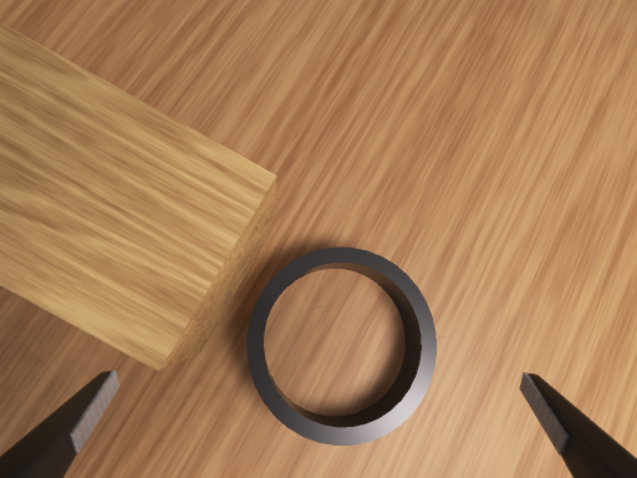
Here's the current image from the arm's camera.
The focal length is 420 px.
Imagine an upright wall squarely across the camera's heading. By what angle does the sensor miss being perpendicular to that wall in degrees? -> 14 deg
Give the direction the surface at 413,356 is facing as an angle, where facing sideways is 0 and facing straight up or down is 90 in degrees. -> 0 deg
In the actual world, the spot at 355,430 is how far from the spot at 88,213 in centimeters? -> 14.3 cm
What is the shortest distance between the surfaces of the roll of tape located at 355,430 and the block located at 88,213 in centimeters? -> 1.3 cm
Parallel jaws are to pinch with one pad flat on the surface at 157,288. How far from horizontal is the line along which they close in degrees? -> 90 deg
